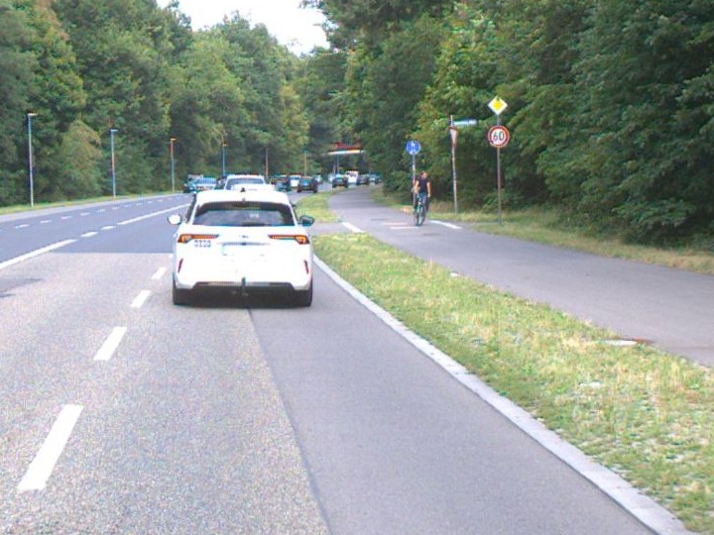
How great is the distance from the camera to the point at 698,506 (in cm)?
788

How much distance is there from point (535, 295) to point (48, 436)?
489 inches

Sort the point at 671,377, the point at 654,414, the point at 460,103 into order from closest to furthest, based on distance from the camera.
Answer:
1. the point at 654,414
2. the point at 671,377
3. the point at 460,103

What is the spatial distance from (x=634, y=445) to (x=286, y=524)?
306 cm

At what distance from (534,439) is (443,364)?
4.15 meters

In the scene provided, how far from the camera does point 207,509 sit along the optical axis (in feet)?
24.9

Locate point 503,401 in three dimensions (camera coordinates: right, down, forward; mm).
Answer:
(1031, 910, 11722)

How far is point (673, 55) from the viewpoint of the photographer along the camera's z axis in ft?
113

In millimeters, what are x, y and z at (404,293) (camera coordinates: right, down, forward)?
(620, 336, 22070)

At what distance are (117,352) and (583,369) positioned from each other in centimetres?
410

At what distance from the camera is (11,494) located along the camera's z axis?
776cm

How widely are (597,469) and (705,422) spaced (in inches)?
61.6

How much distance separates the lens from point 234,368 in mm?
13219

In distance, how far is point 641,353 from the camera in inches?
559

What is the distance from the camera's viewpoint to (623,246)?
3340 cm

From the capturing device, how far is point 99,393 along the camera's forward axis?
11493mm

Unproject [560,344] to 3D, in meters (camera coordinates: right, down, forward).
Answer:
(1.85, 0.66, 15.07)

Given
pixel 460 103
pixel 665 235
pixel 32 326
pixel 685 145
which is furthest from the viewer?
pixel 460 103

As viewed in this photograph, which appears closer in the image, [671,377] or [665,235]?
[671,377]

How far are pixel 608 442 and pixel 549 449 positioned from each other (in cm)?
36

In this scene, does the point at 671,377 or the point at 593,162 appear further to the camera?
the point at 593,162

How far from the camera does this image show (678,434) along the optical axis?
32.5 ft

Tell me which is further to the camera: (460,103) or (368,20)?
(368,20)
